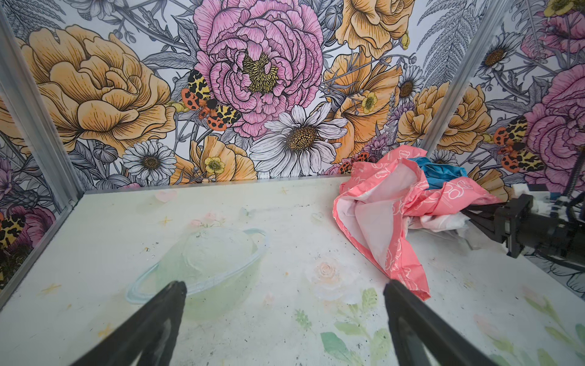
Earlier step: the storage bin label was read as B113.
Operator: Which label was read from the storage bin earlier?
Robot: The storage bin label was B113.
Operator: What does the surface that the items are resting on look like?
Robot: It is a pale, off-white tabletop with a faded print of flowers and green leaves.
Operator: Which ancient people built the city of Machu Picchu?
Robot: Machu Picchu was built by the Inca.
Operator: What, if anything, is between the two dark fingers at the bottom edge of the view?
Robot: Nothing is held between them; the fingers are open and empty.
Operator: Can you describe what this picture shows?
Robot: A pale table in front of boldly flower-patterned walls has a clear oval container-like item on the left and a bunched pink cloth-like item with some blue material on the right, where a black robot arm reaches in.
Operator: What is the distance that the fingertips are from the pink cloth @ (402, 256)? (Unit: centimeters)
Robot: 43.6
